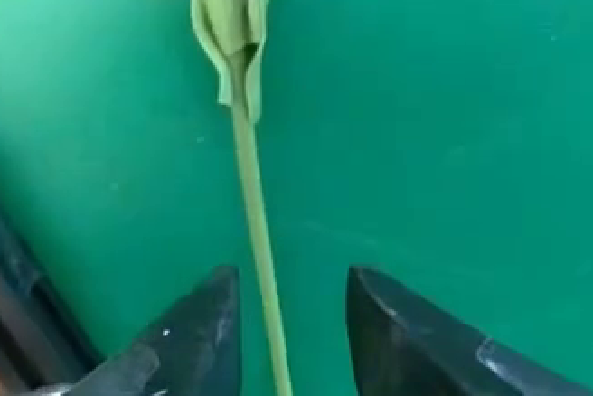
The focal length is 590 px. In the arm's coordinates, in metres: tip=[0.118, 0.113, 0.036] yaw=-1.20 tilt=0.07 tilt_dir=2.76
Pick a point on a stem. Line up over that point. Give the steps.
Stem: at (252, 205)
Where the gripper would land: (286, 186)
Error right in the image ≈ -0.009 m
Error up in the image ≈ -0.005 m
Image right, in the arm's axes = (cos(yaw), sin(yaw)) = (cos(-1.20), sin(-1.20)) = (0.362, -0.932)
Image up, in the arm's axes = (-sin(yaw), cos(yaw)) = (0.932, 0.362)
Move = error right × image right + error up × image up = -0.009 × (0.362, -0.932) + (-0.005) × (0.932, 0.362) = (-0.008, 0.007) m
New position = tip + move = (0.118, 0.113) + (-0.008, 0.007) = (0.110, 0.120) m
Distance to move = √((-0.008)² + 0.007²) = 0.011 m
Lined up to begin with (within 0.02 m)? 0.011 < 0.02, so yes
